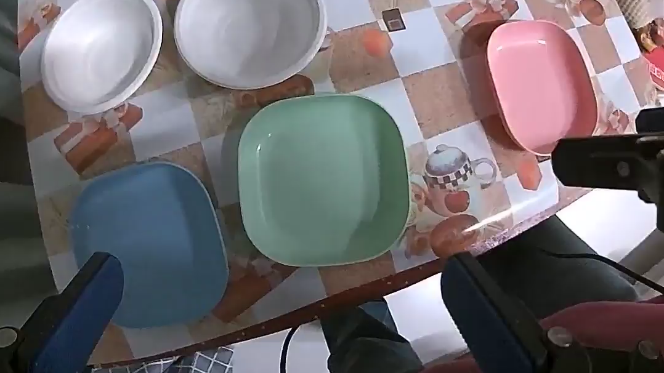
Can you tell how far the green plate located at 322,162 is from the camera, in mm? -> 328 mm.
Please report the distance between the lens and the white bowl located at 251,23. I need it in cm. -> Its depth is about 34.8 cm.
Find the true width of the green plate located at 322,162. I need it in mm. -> Somewhere near 144 mm.
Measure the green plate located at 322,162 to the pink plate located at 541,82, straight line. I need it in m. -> Around 0.263 m.
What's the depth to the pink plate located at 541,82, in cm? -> Maybe 34.2 cm.
